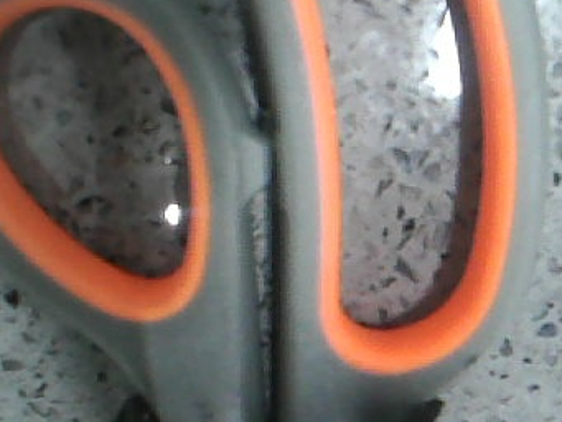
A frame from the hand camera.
What is the depth value of the scissors at (246,284)?
98 millimetres.
Kindly provide the distance between the spot at (381,17) and the scissors at (246,284).
39 millimetres.
What's the camera depth reading for the spot at (332,386)?
102 millimetres.
